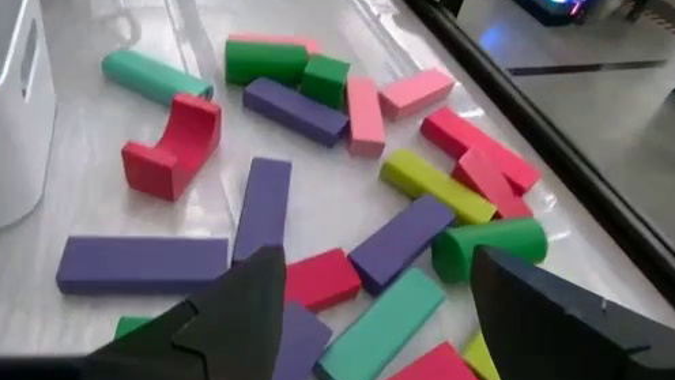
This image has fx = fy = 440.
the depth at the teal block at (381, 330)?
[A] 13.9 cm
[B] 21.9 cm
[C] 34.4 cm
[B] 21.9 cm
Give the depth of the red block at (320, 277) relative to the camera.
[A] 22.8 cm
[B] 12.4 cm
[A] 22.8 cm
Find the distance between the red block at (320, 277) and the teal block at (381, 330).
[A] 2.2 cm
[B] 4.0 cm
[B] 4.0 cm
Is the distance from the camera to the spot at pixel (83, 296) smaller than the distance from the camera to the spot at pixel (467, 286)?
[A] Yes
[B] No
[A] Yes
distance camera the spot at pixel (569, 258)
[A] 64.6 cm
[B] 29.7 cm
[B] 29.7 cm
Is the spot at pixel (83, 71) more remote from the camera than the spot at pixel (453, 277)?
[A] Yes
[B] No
[A] Yes
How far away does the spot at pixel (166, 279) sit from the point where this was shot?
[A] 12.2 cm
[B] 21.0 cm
[B] 21.0 cm
